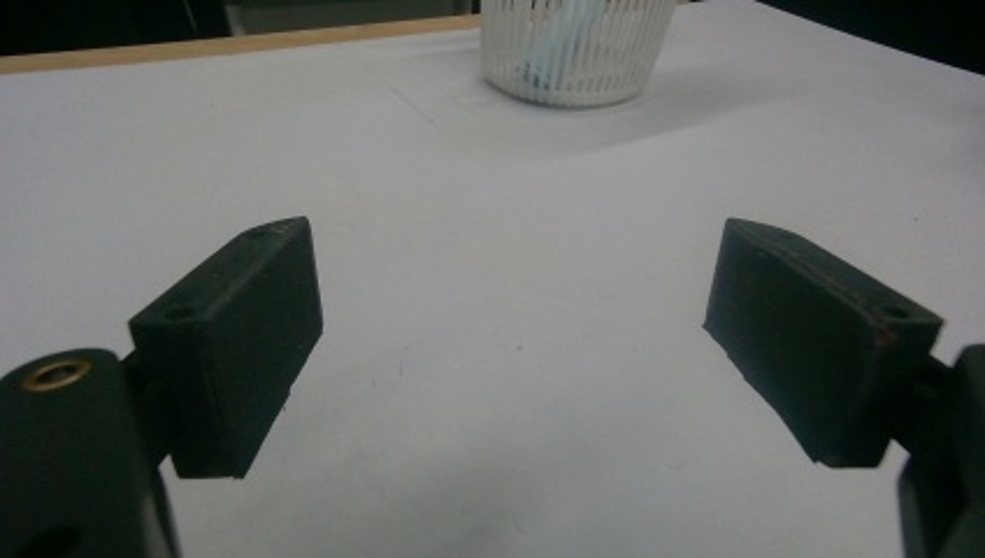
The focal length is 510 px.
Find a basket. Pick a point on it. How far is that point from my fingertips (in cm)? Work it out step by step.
Where the fingertips would meet: pixel (515, 257), depth ≈ 10.8 cm
Basket: pixel (579, 49), depth ≈ 30.9 cm
Forward = object depth - fingertip depth = 30.9 - 10.8 = 20.1 cm
Right of the fingertips ≈ 4.9 cm
Down from the fingertips ≈ -13.6 cm
Distance = √(forward² + right² + down²) = √(20.1² + 4.9² + (-13.6)²) = 24.8 cm
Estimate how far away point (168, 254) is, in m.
0.200
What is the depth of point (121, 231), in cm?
20.8
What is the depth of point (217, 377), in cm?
6.9
